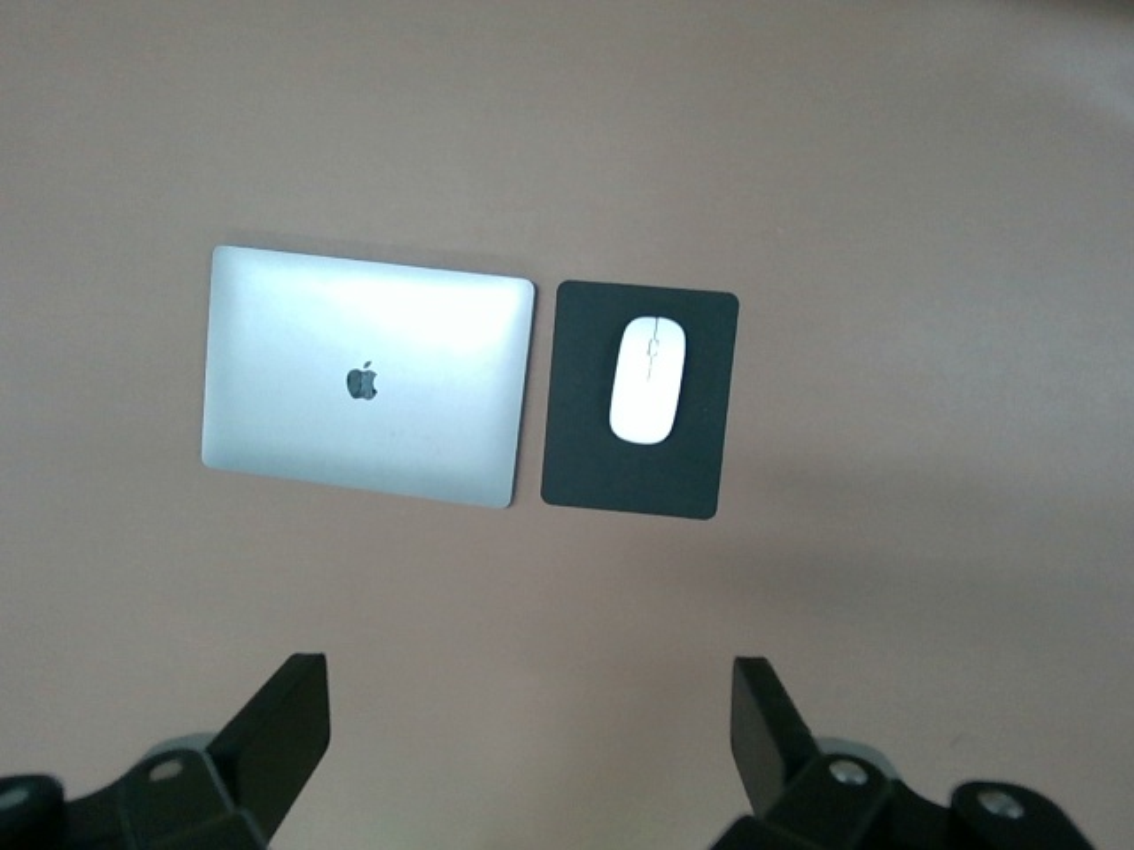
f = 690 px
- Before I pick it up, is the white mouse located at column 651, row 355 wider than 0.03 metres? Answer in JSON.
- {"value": true}
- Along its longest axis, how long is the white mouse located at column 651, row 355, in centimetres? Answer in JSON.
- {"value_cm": 11.4}
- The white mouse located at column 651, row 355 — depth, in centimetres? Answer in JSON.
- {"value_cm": 61.5}
